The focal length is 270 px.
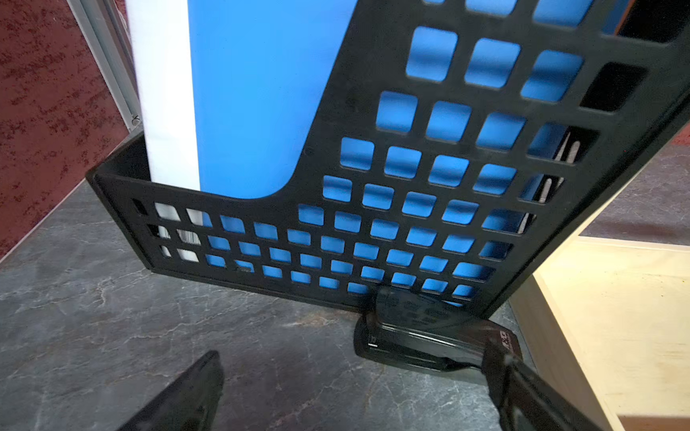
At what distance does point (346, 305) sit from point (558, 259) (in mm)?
204

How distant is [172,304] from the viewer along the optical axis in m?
0.202

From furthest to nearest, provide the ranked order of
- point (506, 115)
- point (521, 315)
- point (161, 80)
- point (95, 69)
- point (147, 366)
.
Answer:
point (95, 69) → point (521, 315) → point (147, 366) → point (161, 80) → point (506, 115)

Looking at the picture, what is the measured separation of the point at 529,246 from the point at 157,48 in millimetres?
221

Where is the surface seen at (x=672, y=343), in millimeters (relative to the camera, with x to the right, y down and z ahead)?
(268, 98, 210)

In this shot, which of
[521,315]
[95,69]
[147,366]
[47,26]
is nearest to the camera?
[147,366]

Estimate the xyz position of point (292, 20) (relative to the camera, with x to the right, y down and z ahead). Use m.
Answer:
(-0.025, -0.088, 0.129)

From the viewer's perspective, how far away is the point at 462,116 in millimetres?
108

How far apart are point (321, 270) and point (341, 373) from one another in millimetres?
65

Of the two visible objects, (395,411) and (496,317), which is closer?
(395,411)

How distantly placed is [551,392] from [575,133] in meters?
0.089

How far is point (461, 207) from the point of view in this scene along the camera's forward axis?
135mm

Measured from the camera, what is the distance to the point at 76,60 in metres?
0.323

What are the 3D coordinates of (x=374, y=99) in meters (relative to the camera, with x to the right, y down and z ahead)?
(0.012, -0.042, 0.101)

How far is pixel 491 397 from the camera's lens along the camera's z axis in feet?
0.306

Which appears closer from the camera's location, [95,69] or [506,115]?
[506,115]

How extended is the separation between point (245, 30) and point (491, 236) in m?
0.159

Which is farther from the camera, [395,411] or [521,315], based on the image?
[521,315]

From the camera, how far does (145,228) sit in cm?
18.3

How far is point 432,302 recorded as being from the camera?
16.9 centimetres

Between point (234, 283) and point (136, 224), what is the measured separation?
7.3 centimetres

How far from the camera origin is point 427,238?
154 mm

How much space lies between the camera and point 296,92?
0.465ft
